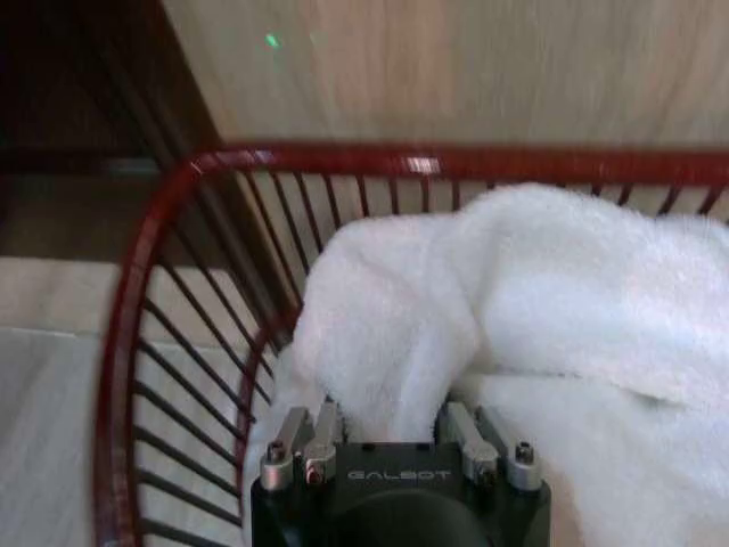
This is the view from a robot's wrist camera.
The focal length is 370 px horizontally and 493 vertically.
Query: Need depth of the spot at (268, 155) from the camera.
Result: 235 millimetres.
